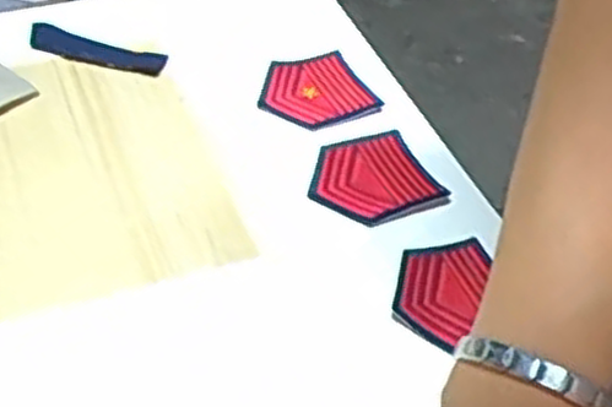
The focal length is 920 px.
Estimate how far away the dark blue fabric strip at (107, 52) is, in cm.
60.5
